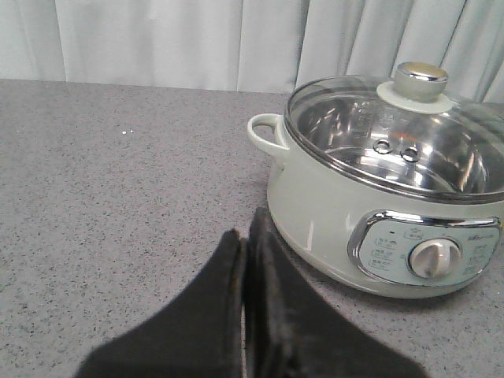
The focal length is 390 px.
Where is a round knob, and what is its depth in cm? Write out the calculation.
Location: (435, 257)
Edge pixels: (409, 260), (460, 256)
Apparent size = √((460 - 409)² + (260 - 256)²) = 51 px
Physical size ≈ 3.9 cm
Depth = focal length · physical size / apparent size = 390 · 3.9 / 51 = 29.8 cm
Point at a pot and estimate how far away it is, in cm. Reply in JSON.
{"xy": [386, 185], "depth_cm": 29.6}
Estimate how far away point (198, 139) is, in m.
0.592
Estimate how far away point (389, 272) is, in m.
0.322
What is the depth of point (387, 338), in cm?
34.1
